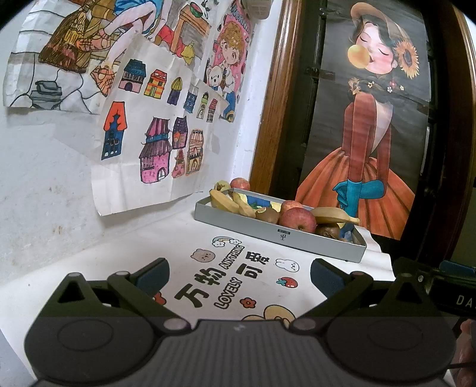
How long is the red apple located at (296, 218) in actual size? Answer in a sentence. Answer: In real life, the red apple located at (296, 218) is about 65 mm long.
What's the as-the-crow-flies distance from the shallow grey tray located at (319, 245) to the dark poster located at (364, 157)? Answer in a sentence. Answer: Going straight from the shallow grey tray located at (319, 245) to the dark poster located at (364, 157) covers 687 mm.
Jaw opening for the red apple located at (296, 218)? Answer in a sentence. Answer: The real-world width of the red apple located at (296, 218) is close to 42 mm.
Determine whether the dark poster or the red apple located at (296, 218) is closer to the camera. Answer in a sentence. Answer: Between the dark poster and the red apple located at (296, 218), the one closer to the camera is the red apple.
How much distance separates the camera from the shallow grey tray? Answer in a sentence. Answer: The camera sees the shallow grey tray at a depth of 382 mm.
